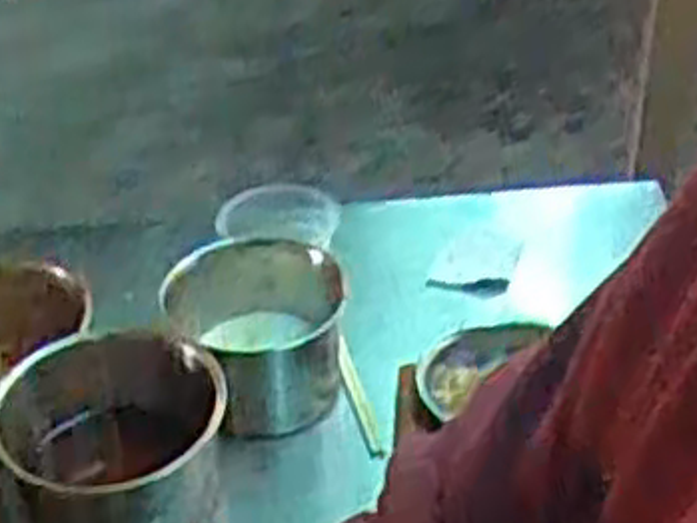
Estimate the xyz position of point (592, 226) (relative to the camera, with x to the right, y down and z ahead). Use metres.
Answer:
(0.204, -0.029, 1.139)

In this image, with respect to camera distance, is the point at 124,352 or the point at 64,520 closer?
the point at 64,520

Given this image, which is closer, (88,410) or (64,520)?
(64,520)

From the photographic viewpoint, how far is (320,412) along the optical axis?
97.4cm

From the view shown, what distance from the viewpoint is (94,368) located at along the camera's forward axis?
90.3 cm

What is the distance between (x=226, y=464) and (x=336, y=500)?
0.267ft

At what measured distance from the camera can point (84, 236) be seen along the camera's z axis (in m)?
1.11

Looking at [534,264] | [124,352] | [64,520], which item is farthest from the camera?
[534,264]

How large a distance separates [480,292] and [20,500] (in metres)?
0.44

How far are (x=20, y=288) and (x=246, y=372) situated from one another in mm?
285

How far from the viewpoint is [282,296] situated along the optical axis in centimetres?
98.4

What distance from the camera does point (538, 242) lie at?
1130mm

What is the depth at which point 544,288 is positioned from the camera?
3.617 feet

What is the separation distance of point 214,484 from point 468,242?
336 millimetres

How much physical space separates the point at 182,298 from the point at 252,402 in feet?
0.31

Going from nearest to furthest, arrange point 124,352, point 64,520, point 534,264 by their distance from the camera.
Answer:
point 64,520 < point 124,352 < point 534,264

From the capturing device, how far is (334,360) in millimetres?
944

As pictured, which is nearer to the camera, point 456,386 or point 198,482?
point 198,482

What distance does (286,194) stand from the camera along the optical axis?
1103mm

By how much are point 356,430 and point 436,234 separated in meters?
0.22

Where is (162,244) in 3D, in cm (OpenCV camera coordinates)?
(-16.5, -1.5, 117.0)

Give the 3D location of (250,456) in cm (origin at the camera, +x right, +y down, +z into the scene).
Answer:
(-6.8, 13.6, 91.2)

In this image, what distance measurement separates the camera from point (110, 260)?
114.2 centimetres
